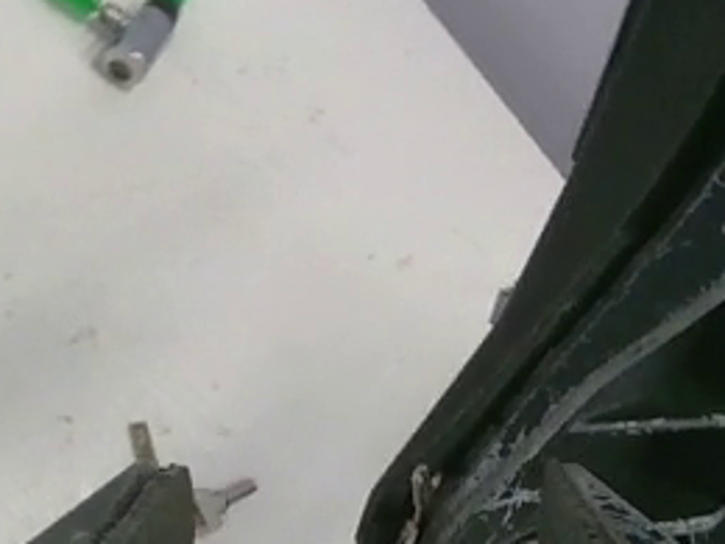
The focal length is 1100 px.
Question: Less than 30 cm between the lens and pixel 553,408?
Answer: yes

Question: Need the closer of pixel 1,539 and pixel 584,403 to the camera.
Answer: pixel 584,403

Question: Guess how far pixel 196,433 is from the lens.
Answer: 45.3 cm

